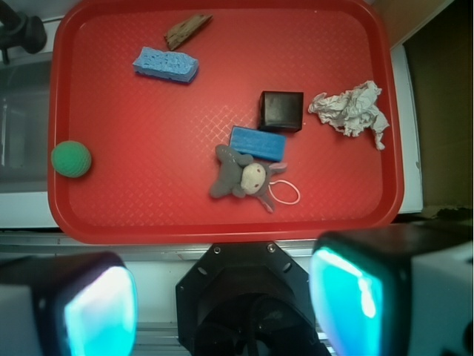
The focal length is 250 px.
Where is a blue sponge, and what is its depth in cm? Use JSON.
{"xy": [166, 64], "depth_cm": 26.6}
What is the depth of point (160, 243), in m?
0.26
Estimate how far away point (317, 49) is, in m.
0.28
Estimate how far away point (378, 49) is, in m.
0.28
